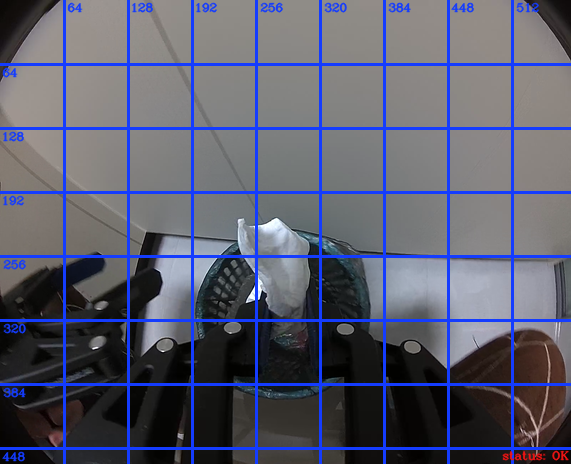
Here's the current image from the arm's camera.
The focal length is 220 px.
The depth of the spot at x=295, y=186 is 275 mm.
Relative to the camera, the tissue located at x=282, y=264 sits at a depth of 105 mm.
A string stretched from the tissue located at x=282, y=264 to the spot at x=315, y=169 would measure 159 mm.
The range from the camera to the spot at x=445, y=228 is 312 mm.
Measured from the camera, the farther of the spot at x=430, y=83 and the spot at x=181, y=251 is the spot at x=181, y=251.
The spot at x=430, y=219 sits 296 mm from the camera.
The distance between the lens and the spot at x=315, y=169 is 236 mm.
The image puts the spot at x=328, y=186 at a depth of 264 mm.
